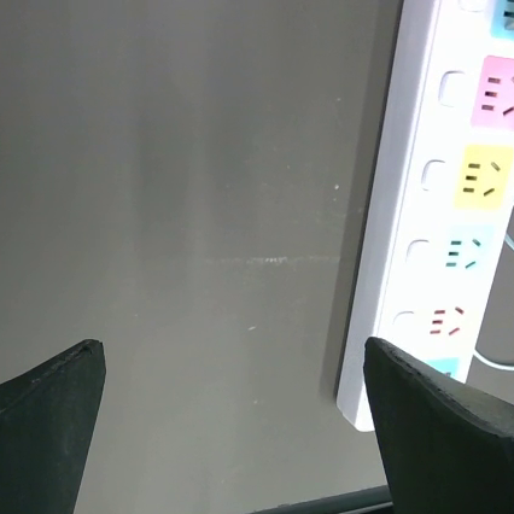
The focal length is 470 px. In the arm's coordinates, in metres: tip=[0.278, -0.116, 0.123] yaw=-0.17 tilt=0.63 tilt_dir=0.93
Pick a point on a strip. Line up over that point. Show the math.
Strip: pixel (427, 217)
Going straight down, the gripper lands at: (168, 265)
Error right in the picture ≈ 0.136 m
Error up in the picture ≈ 0.022 m
Picture right, in the arm's axes = (cos(yaw), sin(yaw)) = (cos(-0.17), sin(-0.17)) = (0.986, -0.169)
Picture up, in the arm's axes = (-sin(yaw), cos(yaw)) = (0.169, 0.986)
Move = error right · picture right + error up · picture up = 0.136 · (0.986, -0.169) + 0.022 · (0.169, 0.986) = (0.138, -0.001) m
New position = tip + move = (0.278, -0.116) + (0.138, -0.001) = (0.416, -0.117) m
Length of the move = √(0.138² + (-0.001)²) = 0.138 m
Lined up before the move (within 0.02 m)? 0.138 ≥ 0.02, so no
